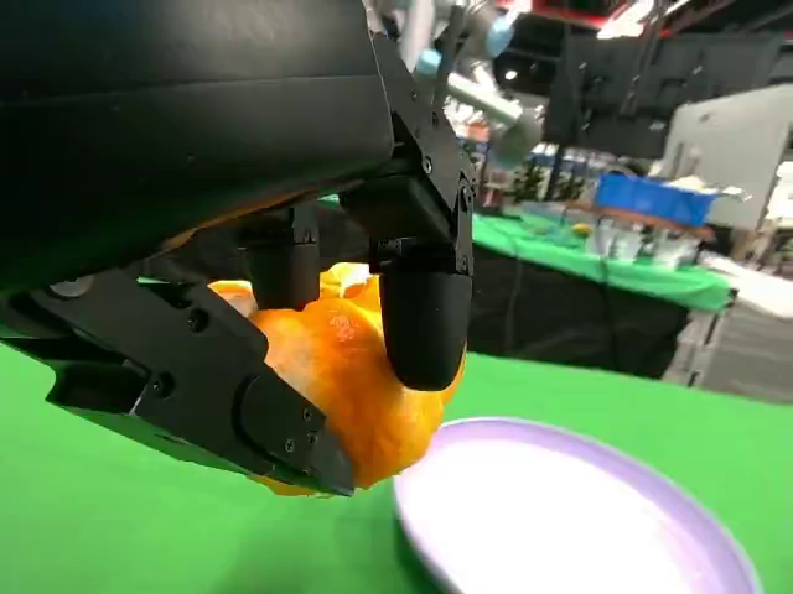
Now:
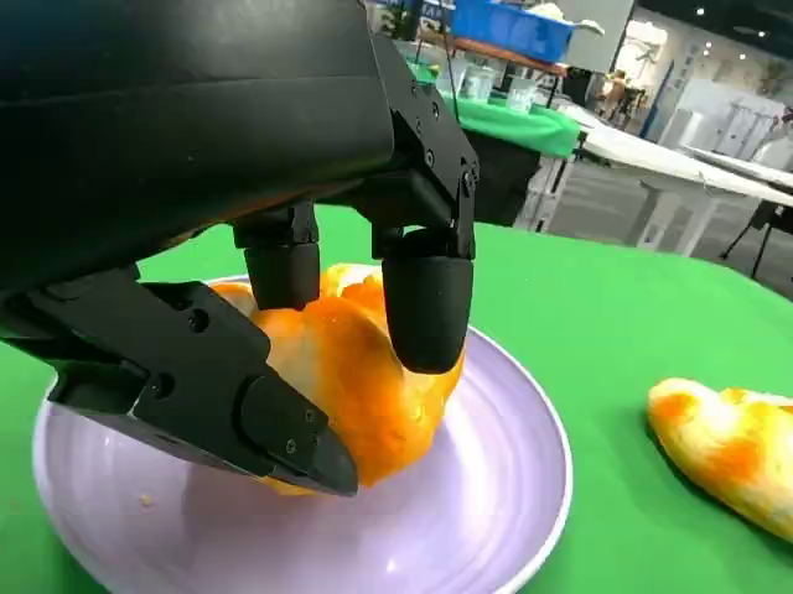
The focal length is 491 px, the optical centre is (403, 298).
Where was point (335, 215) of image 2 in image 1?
[514, 369]
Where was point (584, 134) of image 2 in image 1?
[734, 290]
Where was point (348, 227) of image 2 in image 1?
[527, 379]
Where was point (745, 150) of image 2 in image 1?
out of view
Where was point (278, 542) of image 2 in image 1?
out of view
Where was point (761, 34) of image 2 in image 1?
out of view
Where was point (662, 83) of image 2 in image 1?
out of view
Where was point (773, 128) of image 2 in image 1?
out of view
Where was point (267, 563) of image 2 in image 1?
out of view
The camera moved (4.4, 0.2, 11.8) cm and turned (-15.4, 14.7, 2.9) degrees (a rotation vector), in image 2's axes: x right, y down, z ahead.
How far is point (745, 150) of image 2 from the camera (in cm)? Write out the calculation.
Match in image 1: out of view, so can't triangulate
Depth ≈ 532.2 cm
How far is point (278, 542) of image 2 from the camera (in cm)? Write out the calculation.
Match in image 1: out of view, so can't triangulate
Depth ≈ 15.7 cm
